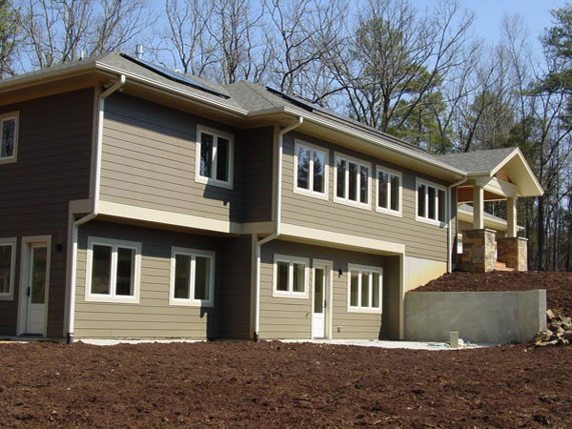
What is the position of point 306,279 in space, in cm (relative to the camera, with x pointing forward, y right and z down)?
(1795, 50, 159)

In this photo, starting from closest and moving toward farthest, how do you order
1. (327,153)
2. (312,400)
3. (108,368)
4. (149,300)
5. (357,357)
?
(312,400) < (108,368) < (357,357) < (149,300) < (327,153)

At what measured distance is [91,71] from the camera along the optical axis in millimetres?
13234

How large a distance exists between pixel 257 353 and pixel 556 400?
5865 millimetres

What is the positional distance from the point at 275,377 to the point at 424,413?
2608mm

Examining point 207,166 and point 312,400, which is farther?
point 207,166

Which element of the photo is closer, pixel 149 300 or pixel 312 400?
pixel 312 400

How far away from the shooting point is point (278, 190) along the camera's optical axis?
16094 millimetres

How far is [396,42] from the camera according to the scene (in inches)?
1380

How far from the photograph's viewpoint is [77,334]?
1348cm

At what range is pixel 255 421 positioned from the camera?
6.77 meters

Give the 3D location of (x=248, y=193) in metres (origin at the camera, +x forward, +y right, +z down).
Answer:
(16.67, -0.85, -0.49)

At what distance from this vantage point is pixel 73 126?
14125mm

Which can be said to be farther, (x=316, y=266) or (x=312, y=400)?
(x=316, y=266)

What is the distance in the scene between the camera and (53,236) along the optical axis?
13.9 meters

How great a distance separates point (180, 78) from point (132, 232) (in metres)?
3.64

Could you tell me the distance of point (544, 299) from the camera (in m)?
16.7

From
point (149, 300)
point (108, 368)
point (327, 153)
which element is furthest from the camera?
point (327, 153)

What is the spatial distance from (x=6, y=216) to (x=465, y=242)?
13866 mm

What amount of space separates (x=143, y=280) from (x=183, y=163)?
2560 millimetres

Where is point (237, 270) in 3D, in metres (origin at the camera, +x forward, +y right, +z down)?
(16.50, -1.08, 1.25)

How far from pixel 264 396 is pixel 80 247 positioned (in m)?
6.99

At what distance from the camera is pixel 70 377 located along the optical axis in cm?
877
